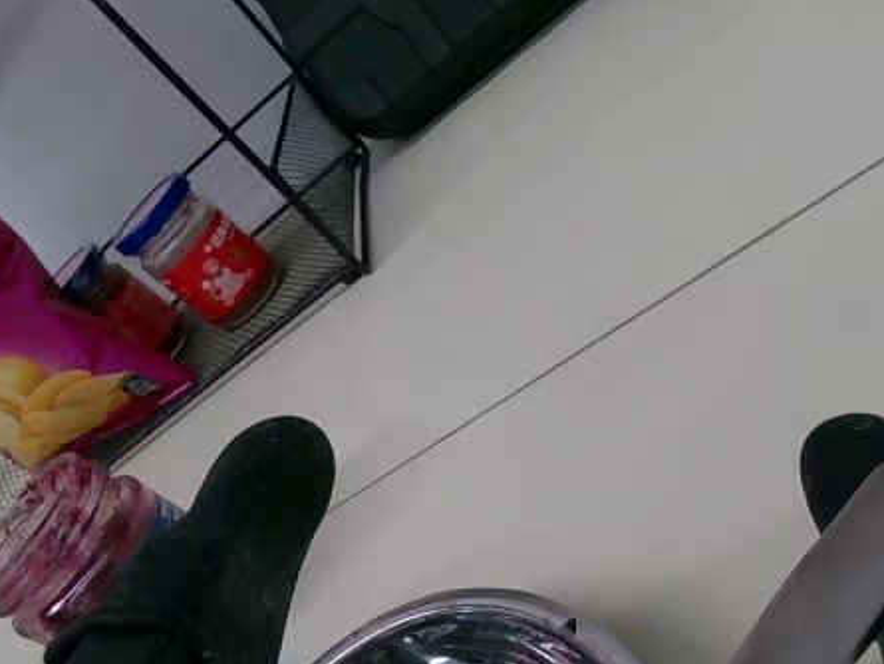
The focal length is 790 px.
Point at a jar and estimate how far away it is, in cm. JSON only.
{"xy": [189, 245], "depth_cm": 46.1}
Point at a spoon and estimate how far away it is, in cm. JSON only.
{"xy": [819, 621], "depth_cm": 7.8}
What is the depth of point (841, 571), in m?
0.078
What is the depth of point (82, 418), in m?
0.469
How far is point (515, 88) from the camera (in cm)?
45.1
